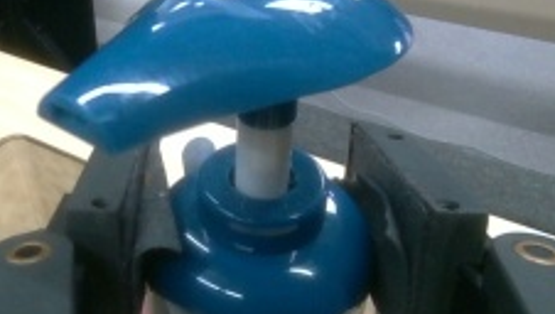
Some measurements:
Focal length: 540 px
Query: Ranking the point at (516, 172) and the point at (502, 72) by distance from the camera, which comes out farther? Return JSON.
Result: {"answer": "point at (502, 72)"}
Query: How far would I have to move to get from the point at (502, 72) to the point at (516, 172) in a straight line, in feet? Return JSON.
Result: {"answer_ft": 1.9}
Query: How far would I have to move to get from the point at (18, 3) to the point at (494, 148) in a straight line, in feet? Return JSON.
Result: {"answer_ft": 4.5}
